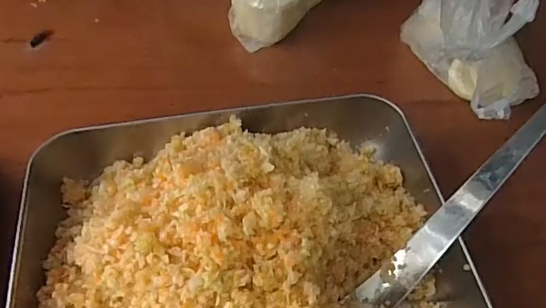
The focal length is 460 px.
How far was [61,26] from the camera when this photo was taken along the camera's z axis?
45.7 cm

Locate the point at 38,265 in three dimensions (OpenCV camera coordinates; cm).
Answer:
(-13.9, 6.7, 27.7)

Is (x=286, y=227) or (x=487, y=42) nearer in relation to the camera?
(x=286, y=227)

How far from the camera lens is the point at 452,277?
28.3 cm

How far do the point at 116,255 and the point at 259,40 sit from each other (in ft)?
0.815

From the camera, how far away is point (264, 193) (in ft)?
0.816

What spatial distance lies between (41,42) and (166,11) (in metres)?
0.122

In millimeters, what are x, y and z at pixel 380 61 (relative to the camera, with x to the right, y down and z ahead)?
(104, -88, 440)

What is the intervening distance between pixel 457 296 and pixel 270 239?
12.7 cm

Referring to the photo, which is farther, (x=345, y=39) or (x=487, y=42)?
(x=345, y=39)

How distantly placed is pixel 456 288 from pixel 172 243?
17.5 centimetres

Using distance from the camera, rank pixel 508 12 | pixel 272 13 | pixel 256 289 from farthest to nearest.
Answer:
pixel 272 13, pixel 508 12, pixel 256 289

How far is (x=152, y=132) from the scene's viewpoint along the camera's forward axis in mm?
342

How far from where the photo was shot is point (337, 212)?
26.2 centimetres

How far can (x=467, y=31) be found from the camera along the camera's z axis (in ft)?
0.988

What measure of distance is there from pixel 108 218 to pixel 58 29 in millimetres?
274

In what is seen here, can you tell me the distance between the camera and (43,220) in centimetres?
29.6

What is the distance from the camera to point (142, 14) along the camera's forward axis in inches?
18.64

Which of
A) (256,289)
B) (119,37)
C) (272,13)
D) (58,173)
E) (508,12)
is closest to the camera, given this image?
(256,289)

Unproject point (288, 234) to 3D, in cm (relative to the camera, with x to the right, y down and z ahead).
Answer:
(0.9, 4.4, 24.7)

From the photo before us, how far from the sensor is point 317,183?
0.835 feet

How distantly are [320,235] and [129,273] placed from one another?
0.104m
